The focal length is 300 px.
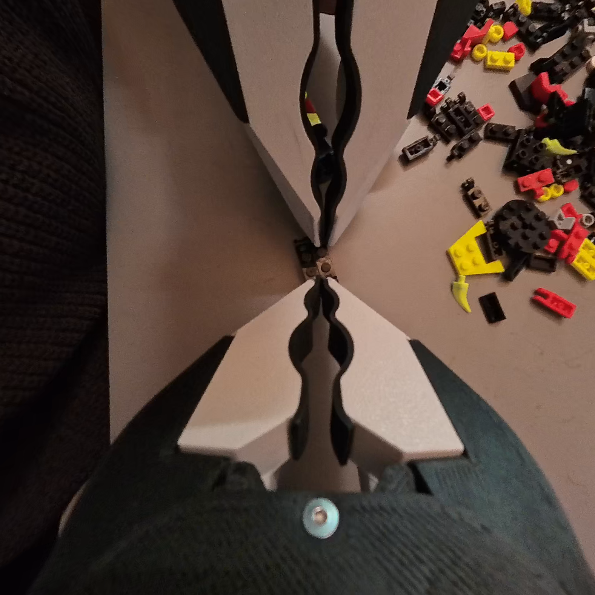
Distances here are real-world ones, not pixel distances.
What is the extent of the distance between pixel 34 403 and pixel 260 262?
0.409ft

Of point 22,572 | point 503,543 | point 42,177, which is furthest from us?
point 22,572

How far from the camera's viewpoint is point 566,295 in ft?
0.531

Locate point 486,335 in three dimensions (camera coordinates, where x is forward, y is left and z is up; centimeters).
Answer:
(16.1, -10.6, -2.2)

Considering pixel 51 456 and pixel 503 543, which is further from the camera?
pixel 51 456

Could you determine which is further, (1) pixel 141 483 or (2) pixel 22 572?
(2) pixel 22 572

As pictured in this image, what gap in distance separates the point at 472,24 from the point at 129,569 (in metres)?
0.259

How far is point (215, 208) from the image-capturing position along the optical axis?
168 mm

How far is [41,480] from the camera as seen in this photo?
15.8cm

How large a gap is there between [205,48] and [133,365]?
13.8 centimetres

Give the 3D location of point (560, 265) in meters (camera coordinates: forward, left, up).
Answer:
(0.164, -0.153, 0.018)

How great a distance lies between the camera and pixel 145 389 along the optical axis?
15.9 centimetres

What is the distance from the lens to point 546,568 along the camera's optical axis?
4.3 cm

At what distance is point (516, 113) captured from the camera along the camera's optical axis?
6.76 inches

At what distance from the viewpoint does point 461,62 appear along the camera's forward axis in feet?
0.571

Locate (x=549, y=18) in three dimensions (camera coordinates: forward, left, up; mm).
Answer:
(174, -151, 166)

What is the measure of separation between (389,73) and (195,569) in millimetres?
132

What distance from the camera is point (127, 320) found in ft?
0.533

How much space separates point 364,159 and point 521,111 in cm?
13.2

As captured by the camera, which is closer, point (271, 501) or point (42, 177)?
point (271, 501)

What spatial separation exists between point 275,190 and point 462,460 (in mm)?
150

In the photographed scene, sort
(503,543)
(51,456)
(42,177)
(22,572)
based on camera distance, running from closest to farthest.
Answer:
1. (503,543)
2. (42,177)
3. (51,456)
4. (22,572)

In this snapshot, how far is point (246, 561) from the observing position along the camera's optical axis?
0.146 ft
